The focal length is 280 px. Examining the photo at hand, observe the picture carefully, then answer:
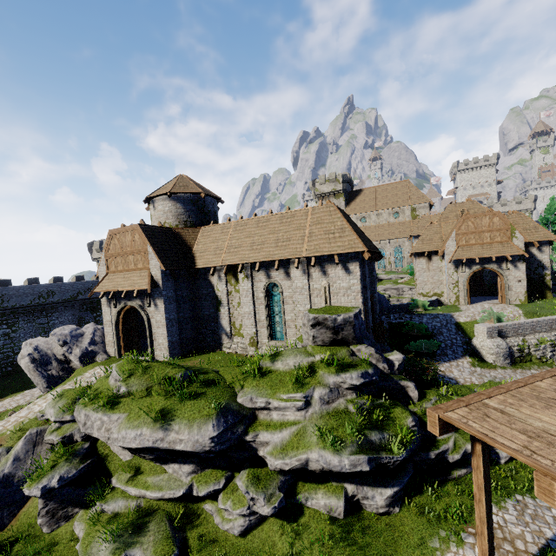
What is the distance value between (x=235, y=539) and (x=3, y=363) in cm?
3792

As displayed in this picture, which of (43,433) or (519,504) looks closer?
(519,504)

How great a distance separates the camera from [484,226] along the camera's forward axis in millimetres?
27484

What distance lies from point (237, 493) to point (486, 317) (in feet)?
72.3

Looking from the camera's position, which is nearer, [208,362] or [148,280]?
[208,362]

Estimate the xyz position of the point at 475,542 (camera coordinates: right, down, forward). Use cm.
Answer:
(642, 859, 903)

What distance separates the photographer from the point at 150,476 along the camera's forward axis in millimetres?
10961

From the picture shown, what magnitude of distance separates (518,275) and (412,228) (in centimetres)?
2431

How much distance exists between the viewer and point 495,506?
33.6 feet

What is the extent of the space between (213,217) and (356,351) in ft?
53.4

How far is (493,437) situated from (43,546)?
14973 millimetres

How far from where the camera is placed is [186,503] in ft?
34.8

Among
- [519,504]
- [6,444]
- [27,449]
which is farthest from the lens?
[6,444]

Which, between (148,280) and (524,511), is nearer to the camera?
(524,511)

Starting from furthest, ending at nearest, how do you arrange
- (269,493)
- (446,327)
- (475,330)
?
(446,327) → (475,330) → (269,493)

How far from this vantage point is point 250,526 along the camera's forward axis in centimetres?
965

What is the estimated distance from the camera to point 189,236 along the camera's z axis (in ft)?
69.7

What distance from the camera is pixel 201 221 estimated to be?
22312mm

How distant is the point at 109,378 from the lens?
12.7m

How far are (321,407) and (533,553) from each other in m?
7.48

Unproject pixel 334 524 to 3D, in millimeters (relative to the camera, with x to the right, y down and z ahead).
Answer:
(1959, 8479, 9570)

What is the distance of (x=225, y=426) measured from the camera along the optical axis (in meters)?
10.1

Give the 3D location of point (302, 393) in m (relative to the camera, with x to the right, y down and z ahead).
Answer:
(0.96, 4.48, 10.82)
